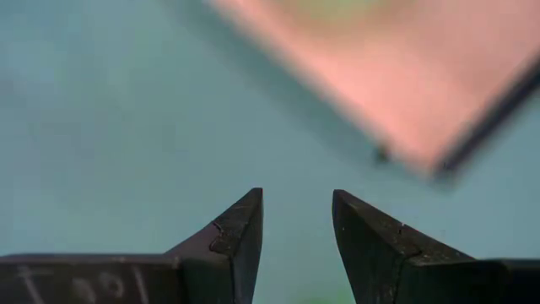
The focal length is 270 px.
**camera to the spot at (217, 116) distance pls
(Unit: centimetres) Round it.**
35 cm

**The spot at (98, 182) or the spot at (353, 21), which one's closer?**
The spot at (353, 21)

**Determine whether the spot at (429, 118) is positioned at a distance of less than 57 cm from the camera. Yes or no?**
Yes

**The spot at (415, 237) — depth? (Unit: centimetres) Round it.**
7 cm

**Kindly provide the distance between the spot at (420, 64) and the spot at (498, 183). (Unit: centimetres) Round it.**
15 cm

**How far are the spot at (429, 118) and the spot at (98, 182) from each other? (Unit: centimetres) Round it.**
43 cm

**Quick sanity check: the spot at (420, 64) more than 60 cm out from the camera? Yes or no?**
No

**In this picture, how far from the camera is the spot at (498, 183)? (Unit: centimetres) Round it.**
28 cm

